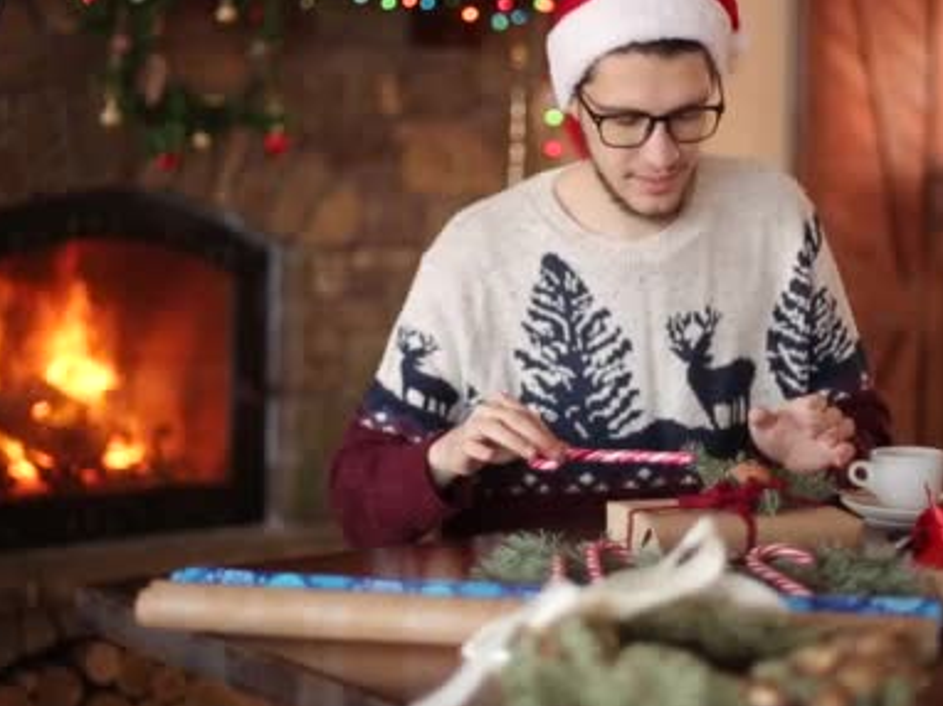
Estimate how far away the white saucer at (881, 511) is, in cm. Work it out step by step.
Edge pixels: (839, 500), (915, 523)
Physical size ~ 7.6 cm
Size in the image = sqrt((915 - 839)**2 + (523 - 500)**2) = 79 px
Focal length ~ 1780 px
Distance = focal length * physical size / size in the image = 1780 * 7.6 / 79 = 171.2 cm
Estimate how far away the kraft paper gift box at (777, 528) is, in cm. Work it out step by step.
Edge pixels: (605, 523), (865, 528)
Physical size ~ 22.2 cm
Size in the image = sqrt((865 - 605)**2 + (528 - 523)**2) = 260 px
Distance = focal length * physical size / size in the image = 1780 * 22.2 / 260 = 152.0 cm
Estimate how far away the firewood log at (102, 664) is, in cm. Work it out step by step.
Edge pixels: (77, 661), (123, 661)
Physical size ~ 8.5 cm
Size in the image = 123 - 77 = 46 px
Distance = focal length * physical size / size in the image = 1780 * 8.5 / 46 = 328.9 cm
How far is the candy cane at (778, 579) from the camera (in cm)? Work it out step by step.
Edge pixels: (743, 562), (814, 562)
Physical size ~ 5.6 cm
Size in the image = 814 - 743 = 71 px
Distance = focal length * physical size / size in the image = 1780 * 5.6 / 71 = 140.4 cm
